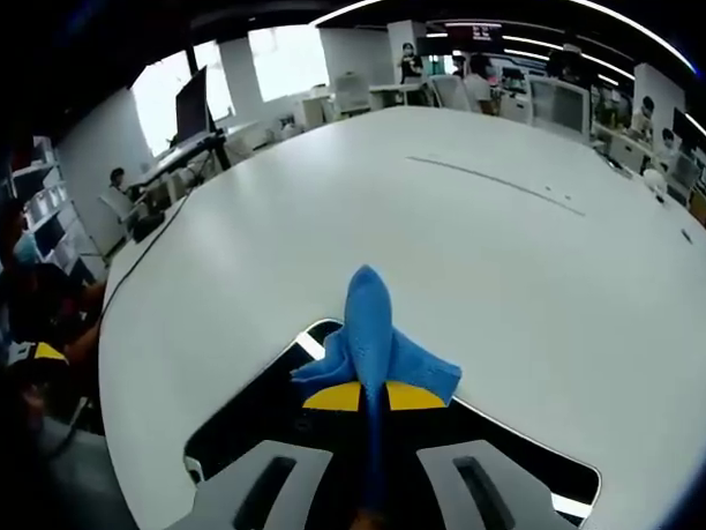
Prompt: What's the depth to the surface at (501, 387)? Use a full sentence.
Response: In this image, the depth of the surface at (501, 387) is roughly 11.2 cm.

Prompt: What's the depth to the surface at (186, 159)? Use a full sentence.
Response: In this image, the depth of the surface at (186, 159) is roughly 59.4 cm.

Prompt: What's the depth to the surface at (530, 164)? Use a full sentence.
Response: In this image, the depth of the surface at (530, 164) is roughly 32.9 cm.

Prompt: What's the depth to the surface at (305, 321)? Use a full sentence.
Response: In this image, the depth of the surface at (305, 321) is roughly 17.4 cm.

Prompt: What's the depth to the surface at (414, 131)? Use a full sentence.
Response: In this image, the depth of the surface at (414, 131) is roughly 52.4 cm.

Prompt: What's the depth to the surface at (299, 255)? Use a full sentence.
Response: In this image, the depth of the surface at (299, 255) is roughly 23.1 cm.

